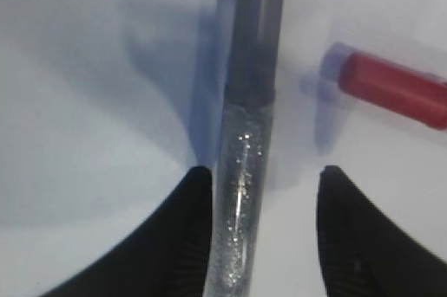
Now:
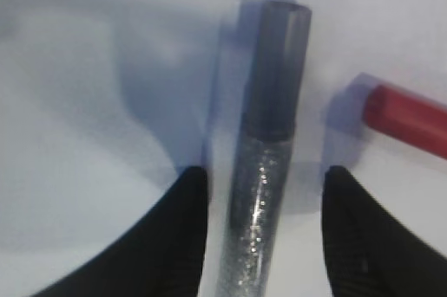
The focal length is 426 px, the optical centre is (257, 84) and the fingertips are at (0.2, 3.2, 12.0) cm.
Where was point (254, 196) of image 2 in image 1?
[239, 168]
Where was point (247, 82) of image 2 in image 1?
[228, 54]
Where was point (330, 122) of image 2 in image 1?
[309, 90]
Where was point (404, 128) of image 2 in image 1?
[378, 92]
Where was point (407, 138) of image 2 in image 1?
[381, 101]
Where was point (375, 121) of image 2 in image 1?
[350, 87]
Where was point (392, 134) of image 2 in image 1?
[367, 99]
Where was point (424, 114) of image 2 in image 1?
[396, 78]
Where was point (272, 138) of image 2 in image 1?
[253, 104]
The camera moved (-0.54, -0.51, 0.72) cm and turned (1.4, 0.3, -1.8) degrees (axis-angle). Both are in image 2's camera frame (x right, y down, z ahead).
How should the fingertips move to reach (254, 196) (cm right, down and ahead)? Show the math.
In image 1: (239, 168)
Lens distortion: small
Without the rotation = (239, 168) rotated by (-1.4, -0.3, 1.8) degrees = (234, 178)
Disparity in x = 234 - 254 = -20 px
Pixels from centre = 234 - 257 = -23 px
Depth = (focal length · move right - pixels from centre · move ahead) / disparity = (426 · (-0.54) - (-23) · 0.72) / (-20) = (-230.04 - (-16.56)) / (-20) = -213.48 / (-20) = 10.7 cm
Right of the camera = (x - centre x) · depth / focal length = (254 - 257) · 10.7 / 426 = -0.1 cm
Down from the camera = (y - centre y) · depth / focal length = (196 - 84) · 10.7 / 426 = 2.8 cm
Offset = (right, down, depth) - fingertips = (-0.1, 2.8, 10.7) - (0.2, 3.2, 12.0) = (-0.3, -0.4, -1.3) cm
Between the fingers? yes
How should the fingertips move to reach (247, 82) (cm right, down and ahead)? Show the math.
In image 1: (228, 54)
Lens distortion: small
Without the rotation = (228, 54) rotated by (-1.4, -0.3, 1.8) degrees = (227, 64)
Disparity in x = 227 - 247 = -20 px
Pixels from centre = 227 - 257 = -30 px
Depth = (focal length · move right - pixels from centre · move ahead) / disparity = (426 · (-0.54) - (-30) · 0.72) / (-20) = (-230.04 - (-21.6)) / (-20) = -208.44 / (-20) = 10.4 cm
Right of the camera = (x - centre x) · depth / focal length = (247 - 257) · 10.4 / 426 = -0.2 cm
Down from the camera = (y - centre y) · depth / focal length = (82 - 84) · 10.4 / 426 = 0.0 cm
Offset = (right, down, depth) - fingertips = (-0.2, 0.0, 10.4) - (0.2, 3.2, 12.0) = (-0.4, -3.2, -1.6) cm
Between the fingers? no
